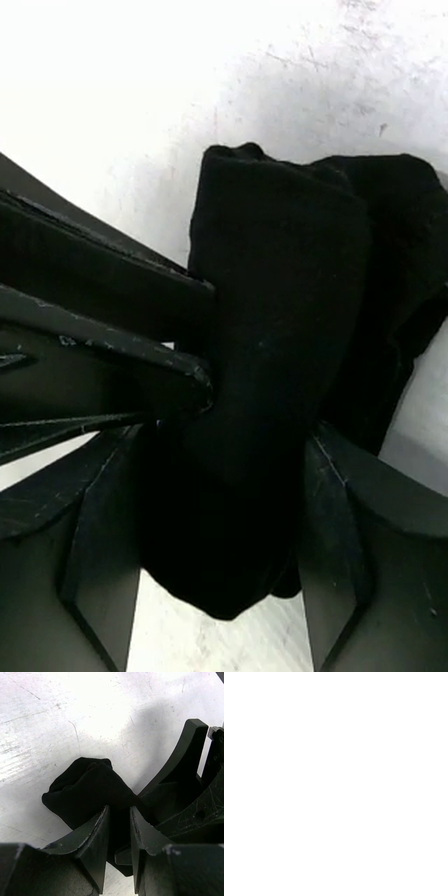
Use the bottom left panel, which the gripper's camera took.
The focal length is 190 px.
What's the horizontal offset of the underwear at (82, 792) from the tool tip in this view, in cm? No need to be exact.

left: 3 centimeters

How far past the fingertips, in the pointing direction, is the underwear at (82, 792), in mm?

7 millimeters

